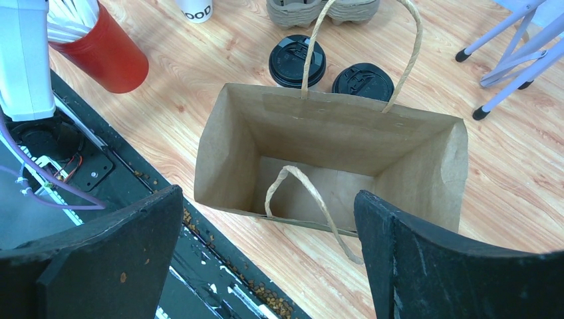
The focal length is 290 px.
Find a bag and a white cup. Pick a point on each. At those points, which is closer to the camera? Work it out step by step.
Bag: pixel (328, 136), depth ≈ 34.2 cm
White cup: pixel (198, 14), depth ≈ 58.1 cm
Depths: 34.2 < 58.1
Answer: bag
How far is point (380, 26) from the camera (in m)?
0.58
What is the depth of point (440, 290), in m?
0.07
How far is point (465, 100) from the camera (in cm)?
52.9
